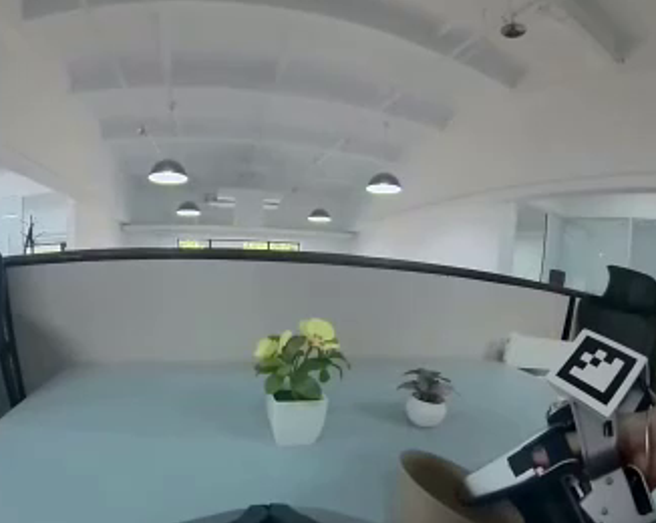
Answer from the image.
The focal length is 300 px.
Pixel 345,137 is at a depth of 478 centimeters.
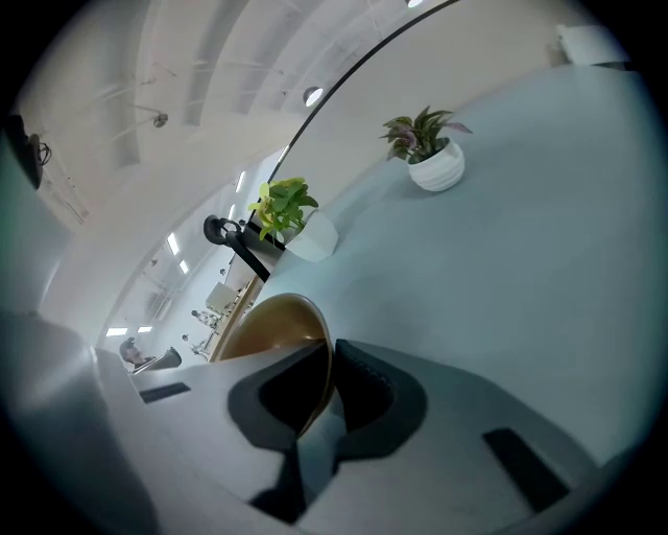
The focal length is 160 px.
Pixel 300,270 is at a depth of 35 centimeters.
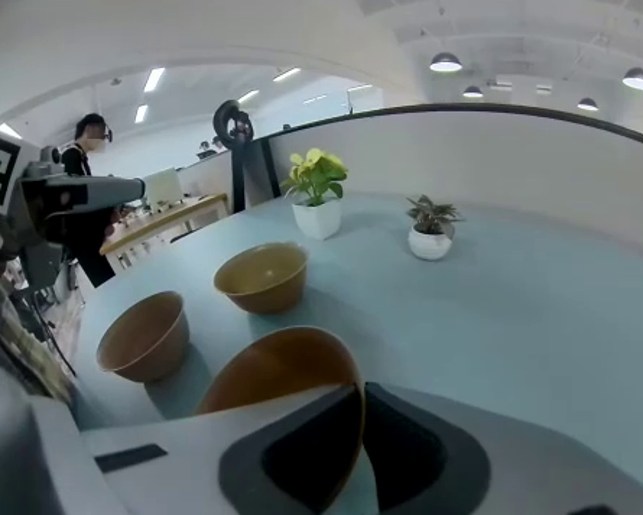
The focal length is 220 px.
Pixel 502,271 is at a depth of 23 centimeters.
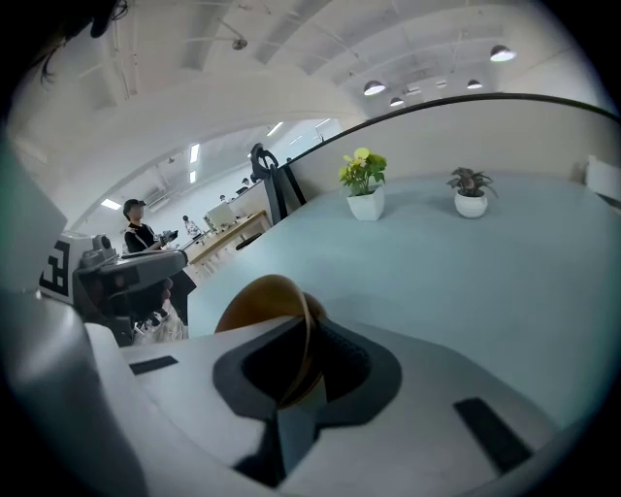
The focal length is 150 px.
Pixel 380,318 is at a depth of 14 centimeters.
